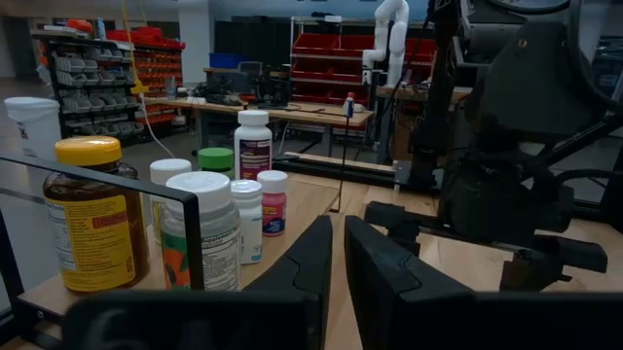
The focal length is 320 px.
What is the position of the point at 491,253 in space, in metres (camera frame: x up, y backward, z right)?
(-0.118, -0.491, 0.279)

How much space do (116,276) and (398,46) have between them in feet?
7.333

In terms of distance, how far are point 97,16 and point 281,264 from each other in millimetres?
4790

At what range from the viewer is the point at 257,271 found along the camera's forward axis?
343mm

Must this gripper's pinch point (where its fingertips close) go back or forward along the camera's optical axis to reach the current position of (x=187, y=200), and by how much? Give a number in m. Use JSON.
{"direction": "forward", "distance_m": 0.066}

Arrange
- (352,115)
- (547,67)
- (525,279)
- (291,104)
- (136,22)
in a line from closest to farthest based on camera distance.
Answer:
1. (547,67)
2. (525,279)
3. (352,115)
4. (291,104)
5. (136,22)

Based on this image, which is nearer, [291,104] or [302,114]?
[302,114]

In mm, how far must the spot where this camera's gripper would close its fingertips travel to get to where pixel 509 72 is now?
163

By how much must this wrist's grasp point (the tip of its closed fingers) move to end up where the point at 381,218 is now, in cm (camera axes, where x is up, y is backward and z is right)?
(-1.5, -15.6, 4.7)

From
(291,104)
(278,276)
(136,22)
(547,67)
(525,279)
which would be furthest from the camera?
(136,22)

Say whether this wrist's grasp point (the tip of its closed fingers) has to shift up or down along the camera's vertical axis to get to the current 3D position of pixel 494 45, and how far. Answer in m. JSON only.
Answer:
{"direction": "up", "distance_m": 0.125}

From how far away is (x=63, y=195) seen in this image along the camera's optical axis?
252 mm

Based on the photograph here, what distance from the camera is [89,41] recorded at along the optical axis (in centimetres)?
340.2

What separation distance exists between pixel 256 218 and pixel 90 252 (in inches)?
5.89

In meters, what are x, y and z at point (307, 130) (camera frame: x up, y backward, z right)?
(0.639, -4.266, -0.087)

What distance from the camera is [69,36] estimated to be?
3.271 metres

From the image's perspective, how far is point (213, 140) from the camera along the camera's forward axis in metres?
3.369

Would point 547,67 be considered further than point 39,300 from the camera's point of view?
No

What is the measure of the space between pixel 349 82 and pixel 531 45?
358.4 centimetres

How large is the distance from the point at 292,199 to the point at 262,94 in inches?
98.18

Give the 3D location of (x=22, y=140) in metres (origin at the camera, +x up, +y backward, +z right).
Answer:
(0.338, -2.808, -2.619)

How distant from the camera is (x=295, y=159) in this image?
2.802ft

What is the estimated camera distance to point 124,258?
284 mm

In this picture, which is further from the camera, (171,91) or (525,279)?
(171,91)

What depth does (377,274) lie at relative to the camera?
72 millimetres

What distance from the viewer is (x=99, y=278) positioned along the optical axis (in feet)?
0.907

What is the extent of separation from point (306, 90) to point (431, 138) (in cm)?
340.6
